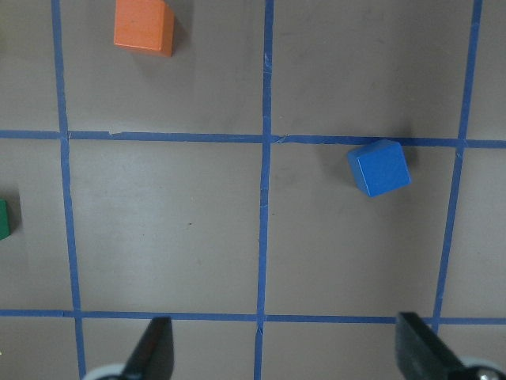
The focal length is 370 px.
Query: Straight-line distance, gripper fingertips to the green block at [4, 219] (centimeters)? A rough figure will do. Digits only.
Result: 44
